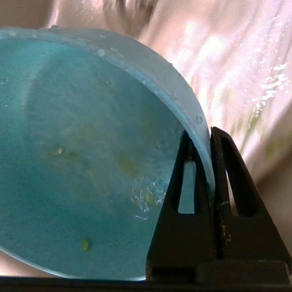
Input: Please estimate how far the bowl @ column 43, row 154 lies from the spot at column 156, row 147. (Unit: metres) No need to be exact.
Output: 0.07 m
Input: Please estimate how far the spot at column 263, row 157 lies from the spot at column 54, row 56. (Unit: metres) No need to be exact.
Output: 0.30 m
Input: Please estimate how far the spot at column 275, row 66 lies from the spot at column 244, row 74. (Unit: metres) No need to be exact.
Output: 0.04 m
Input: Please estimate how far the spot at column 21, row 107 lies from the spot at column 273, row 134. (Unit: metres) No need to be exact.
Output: 0.30 m
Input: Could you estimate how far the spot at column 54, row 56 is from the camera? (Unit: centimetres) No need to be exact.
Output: 14 cm
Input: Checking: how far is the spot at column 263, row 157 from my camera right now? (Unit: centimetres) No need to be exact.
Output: 35 cm
